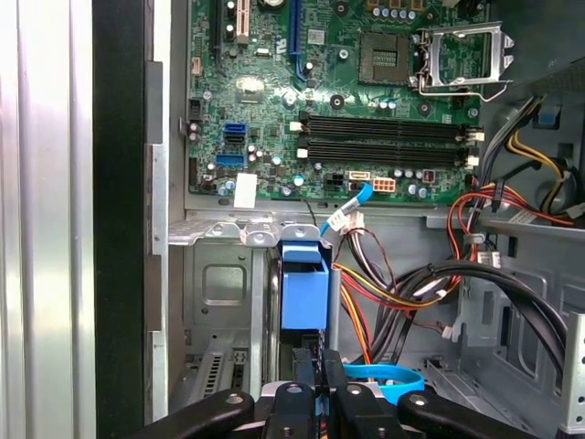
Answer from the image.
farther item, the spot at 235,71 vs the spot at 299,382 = The spot at 235,71
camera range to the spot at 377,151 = 30 cm
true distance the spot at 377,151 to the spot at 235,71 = 13 cm
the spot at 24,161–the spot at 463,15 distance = 39 cm
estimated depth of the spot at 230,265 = 31 cm
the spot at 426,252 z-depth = 33 cm
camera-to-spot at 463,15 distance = 30 cm
